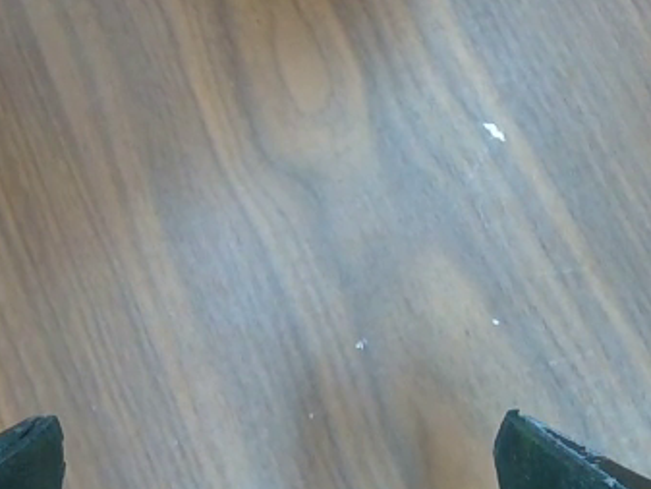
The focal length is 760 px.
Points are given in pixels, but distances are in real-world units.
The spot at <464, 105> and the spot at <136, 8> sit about 13 centimetres from each other.
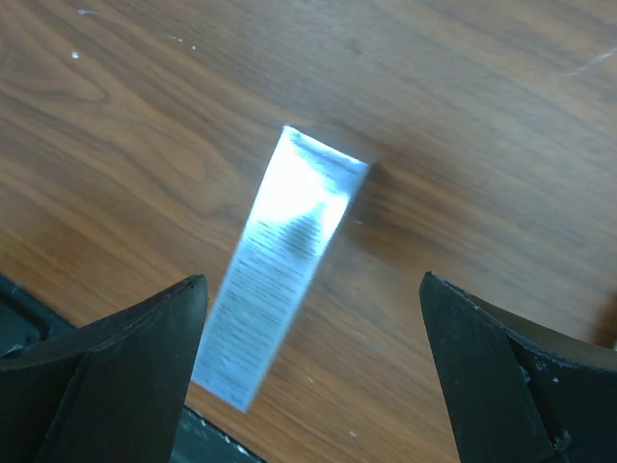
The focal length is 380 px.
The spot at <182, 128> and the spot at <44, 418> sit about 20 centimetres from each other.
